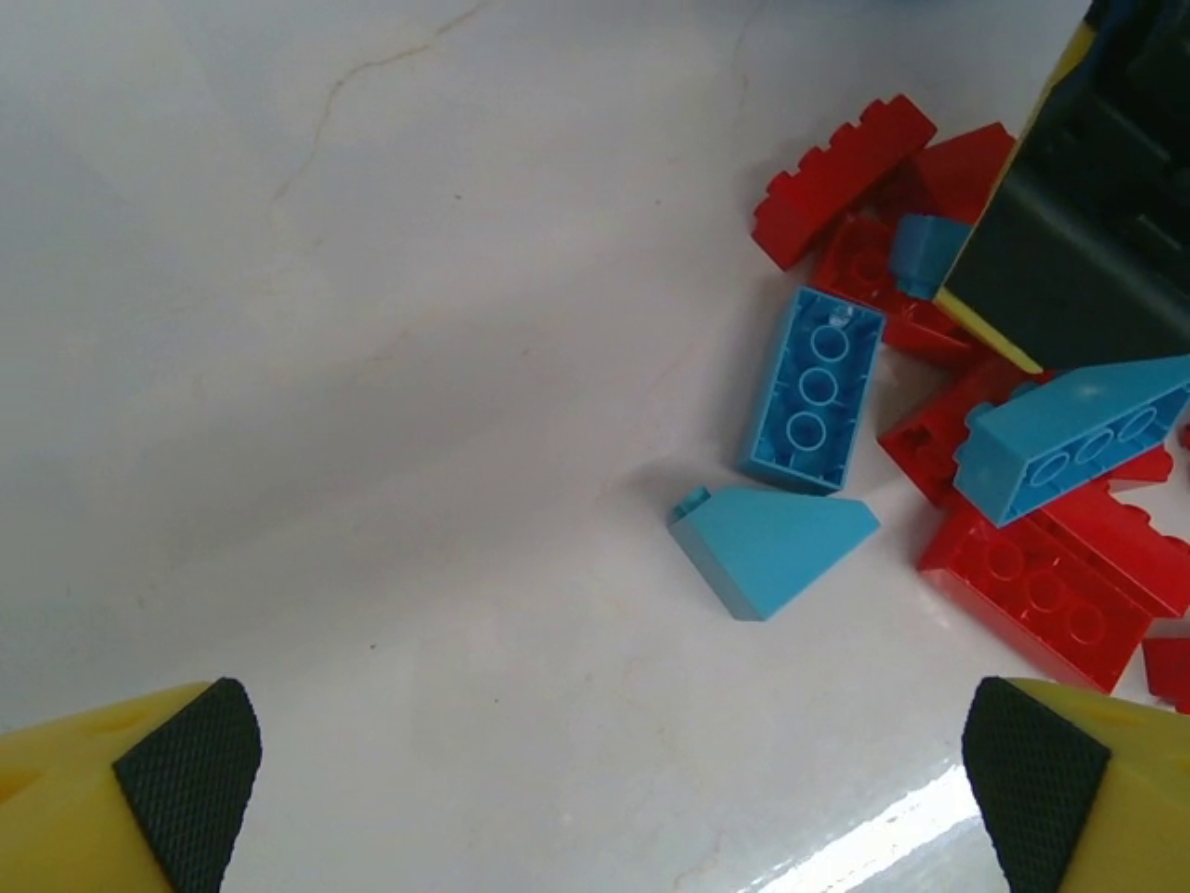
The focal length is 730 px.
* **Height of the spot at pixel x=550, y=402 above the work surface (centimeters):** 0
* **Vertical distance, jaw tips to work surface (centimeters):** 15
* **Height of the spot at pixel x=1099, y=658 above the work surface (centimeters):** 2
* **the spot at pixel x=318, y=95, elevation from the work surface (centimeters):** 0
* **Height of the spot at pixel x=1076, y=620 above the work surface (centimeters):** 2
